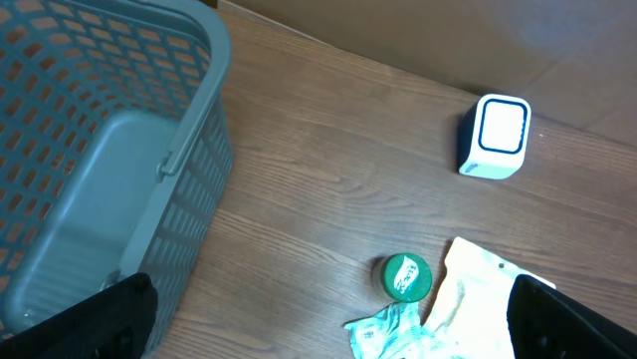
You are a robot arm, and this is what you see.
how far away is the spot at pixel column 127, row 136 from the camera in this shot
around 54.4 cm
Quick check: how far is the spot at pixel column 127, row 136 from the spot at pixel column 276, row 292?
around 36.0 cm
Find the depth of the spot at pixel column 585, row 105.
around 56.0 cm
